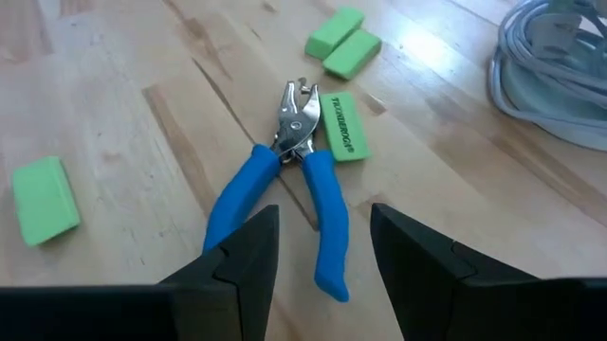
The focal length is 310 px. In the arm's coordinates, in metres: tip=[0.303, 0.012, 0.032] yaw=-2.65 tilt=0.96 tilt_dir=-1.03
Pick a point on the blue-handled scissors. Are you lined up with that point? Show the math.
Blue-handled scissors: at (325, 204)
Spot straight below the gripper: (330, 247)
Error right in the image ≈ -0.001 m
Error up in the image ≈ 0.021 m
Image right, in the arm's axes = (cos(yaw), sin(yaw)) = (cos(-2.65), sin(-2.65)) = (-0.882, -0.472)
Image up, in the arm's axes = (-sin(yaw), cos(yaw)) = (0.472, -0.882)
Move = error right × image right + error up × image up = -0.001 × (-0.882, -0.472) + 0.021 × (0.472, -0.882) = (0.011, -0.018) m
Goal = tip + move = (0.303, 0.012) + (0.011, -0.018) = (0.314, -0.006) m
Distance to move = √(0.011² + (-0.018)²) = 0.021 m
Lined up (within 0.02 m)? 0.021 ≥ 0.02, so no
